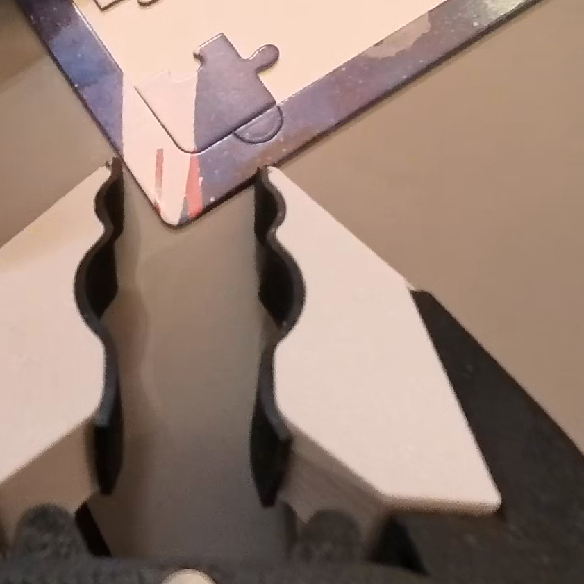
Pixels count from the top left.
Q: Which of the two, the point at 41,357 or the point at 201,155, is further from the camera?
A: point at 201,155
Q: Which of the two, the point at 333,230 or the point at 139,103, is further from the camera?
A: point at 139,103
Q: Which of the two, the point at 385,419 or the point at 55,175, is further from the camera?
A: point at 55,175
Q: How far does the camera sit from the point at 229,272, in inches? Digits only.
A: 5.9
Q: Measure how far the point at 201,155 and the point at 139,103 are from each other. (Unit: inches) Digits only.
A: 0.9
Q: Straight-line distance, the point at 55,175 to the point at 229,272, in inches? Digits only.
A: 2.2
Q: what is distance between the point at 385,419 and the point at 333,230
(Unit: inches) Digits only.
A: 1.7
